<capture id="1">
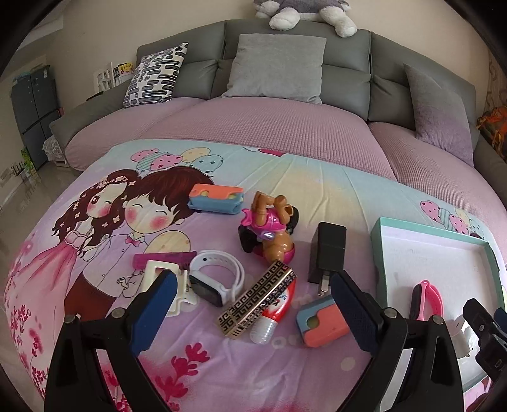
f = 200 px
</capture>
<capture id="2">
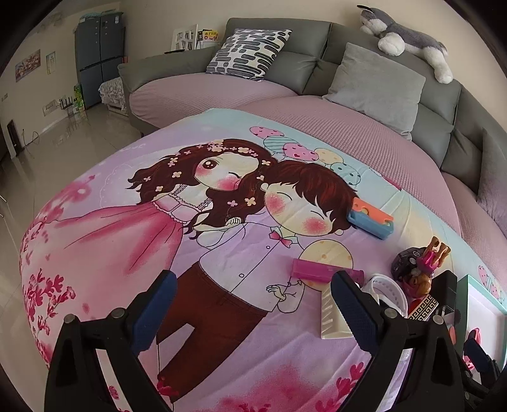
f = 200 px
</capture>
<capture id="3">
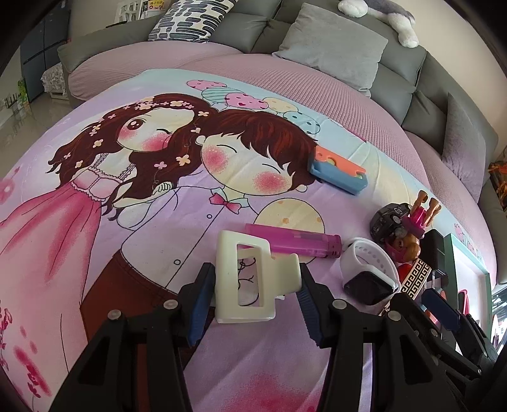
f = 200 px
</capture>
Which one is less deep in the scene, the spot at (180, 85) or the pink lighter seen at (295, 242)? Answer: The pink lighter seen at (295, 242).
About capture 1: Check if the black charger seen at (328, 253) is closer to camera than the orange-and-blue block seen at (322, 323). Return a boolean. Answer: False
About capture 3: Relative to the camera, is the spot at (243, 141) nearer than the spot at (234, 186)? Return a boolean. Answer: False
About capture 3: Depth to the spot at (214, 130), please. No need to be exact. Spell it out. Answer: Seven inches.
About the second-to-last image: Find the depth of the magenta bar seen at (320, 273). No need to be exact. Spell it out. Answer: Seven inches.
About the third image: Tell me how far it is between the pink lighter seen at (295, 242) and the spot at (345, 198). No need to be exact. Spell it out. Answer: Three inches.
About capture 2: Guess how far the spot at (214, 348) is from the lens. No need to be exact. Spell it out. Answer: Five inches.
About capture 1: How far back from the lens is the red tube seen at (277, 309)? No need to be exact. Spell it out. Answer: Six inches.
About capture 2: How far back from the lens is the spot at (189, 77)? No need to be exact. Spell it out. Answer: Thirty-one inches.
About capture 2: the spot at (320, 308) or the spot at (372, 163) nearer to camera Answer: The spot at (320, 308).
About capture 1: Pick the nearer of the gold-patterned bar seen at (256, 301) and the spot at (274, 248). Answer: The gold-patterned bar seen at (256, 301).
